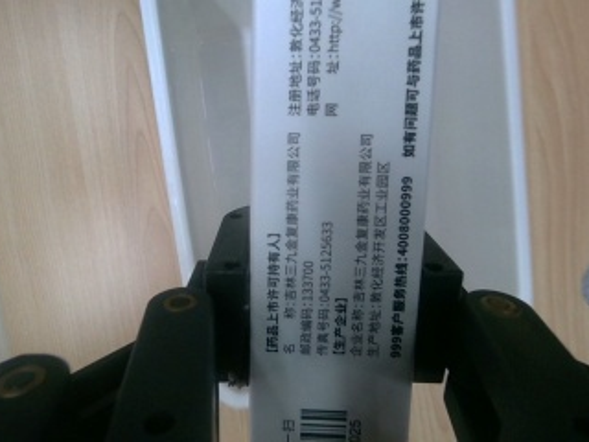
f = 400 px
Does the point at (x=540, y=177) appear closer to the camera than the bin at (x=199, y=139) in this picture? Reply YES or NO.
NO
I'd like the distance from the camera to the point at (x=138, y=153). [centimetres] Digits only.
30.5
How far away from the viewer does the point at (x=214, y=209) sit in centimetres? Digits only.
31.8
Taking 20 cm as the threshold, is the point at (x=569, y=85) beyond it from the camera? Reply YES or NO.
YES
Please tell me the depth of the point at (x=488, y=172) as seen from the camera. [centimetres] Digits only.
35.0
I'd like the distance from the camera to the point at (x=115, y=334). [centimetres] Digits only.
31.6
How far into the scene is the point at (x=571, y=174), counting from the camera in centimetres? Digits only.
36.2
